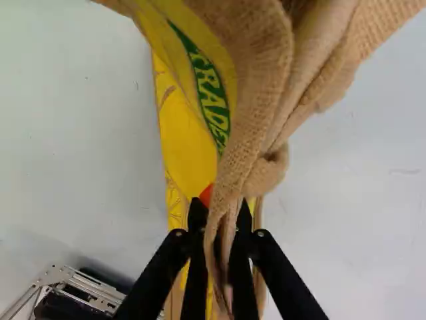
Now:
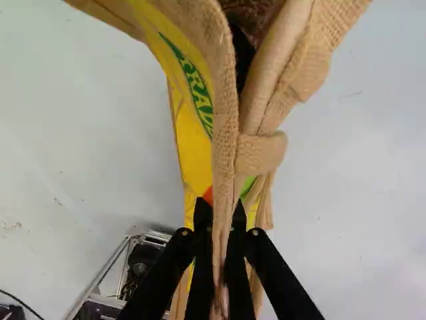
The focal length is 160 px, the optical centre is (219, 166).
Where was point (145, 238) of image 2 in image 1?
[63, 287]
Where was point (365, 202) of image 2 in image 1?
[363, 294]
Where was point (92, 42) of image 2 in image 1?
out of view
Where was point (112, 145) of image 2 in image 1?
[40, 141]
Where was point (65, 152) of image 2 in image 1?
out of view
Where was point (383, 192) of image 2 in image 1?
[386, 288]
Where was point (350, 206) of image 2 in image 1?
[345, 295]
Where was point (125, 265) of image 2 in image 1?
[30, 315]
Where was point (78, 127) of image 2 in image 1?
out of view
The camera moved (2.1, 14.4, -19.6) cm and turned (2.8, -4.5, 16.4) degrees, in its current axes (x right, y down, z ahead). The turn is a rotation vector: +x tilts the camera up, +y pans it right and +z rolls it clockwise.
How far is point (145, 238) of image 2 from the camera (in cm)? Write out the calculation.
In image 1: (63, 287)
Lens distortion: too large to triangulate
Depth by eye ≈ 57.8 cm
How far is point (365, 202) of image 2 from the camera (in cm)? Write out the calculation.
In image 1: (363, 294)
Lens distortion: too large to triangulate
Depth by eye ≈ 63.9 cm
